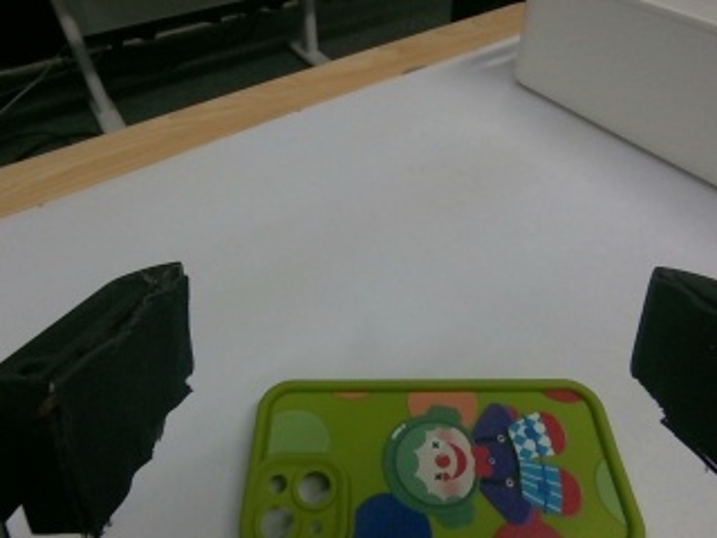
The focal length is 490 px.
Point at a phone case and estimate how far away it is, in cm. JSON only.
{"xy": [393, 458], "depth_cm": 19.7}
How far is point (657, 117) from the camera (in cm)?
33.5
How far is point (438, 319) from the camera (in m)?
0.258
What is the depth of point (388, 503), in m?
0.185
